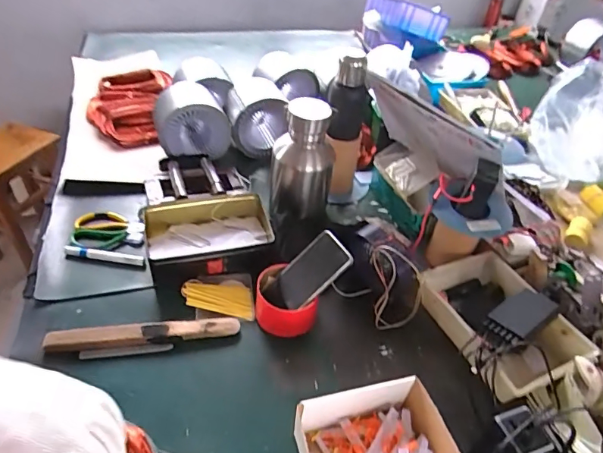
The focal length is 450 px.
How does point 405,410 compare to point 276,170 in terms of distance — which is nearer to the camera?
point 405,410

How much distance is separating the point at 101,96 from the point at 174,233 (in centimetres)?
61.4

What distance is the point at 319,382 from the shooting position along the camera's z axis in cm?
67.2

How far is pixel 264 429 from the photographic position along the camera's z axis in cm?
61.3

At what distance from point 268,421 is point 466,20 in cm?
236.9

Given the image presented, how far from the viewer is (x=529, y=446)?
48.3 centimetres

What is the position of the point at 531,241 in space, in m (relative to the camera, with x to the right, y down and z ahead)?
(0.426, 0.029, 0.818)

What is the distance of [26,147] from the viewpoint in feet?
5.54

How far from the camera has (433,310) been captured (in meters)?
0.76

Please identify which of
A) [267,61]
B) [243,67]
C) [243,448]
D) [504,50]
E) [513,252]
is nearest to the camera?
[243,448]

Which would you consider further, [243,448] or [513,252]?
[513,252]

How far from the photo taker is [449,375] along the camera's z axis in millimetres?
697

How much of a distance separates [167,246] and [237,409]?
335mm

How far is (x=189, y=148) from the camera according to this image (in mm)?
1042

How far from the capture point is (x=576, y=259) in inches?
34.91

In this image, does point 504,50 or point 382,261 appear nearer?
point 382,261

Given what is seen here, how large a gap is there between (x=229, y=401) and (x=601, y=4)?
2.21 m

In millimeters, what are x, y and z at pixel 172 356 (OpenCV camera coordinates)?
(-198, 200, 688)

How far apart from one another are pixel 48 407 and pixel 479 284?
0.73m

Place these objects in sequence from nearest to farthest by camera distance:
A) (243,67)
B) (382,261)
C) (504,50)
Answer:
(382,261), (243,67), (504,50)

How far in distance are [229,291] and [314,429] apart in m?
0.28

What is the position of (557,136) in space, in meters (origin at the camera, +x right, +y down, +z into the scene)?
(0.701, -0.246, 1.218)

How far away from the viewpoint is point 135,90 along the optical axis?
126.3 centimetres
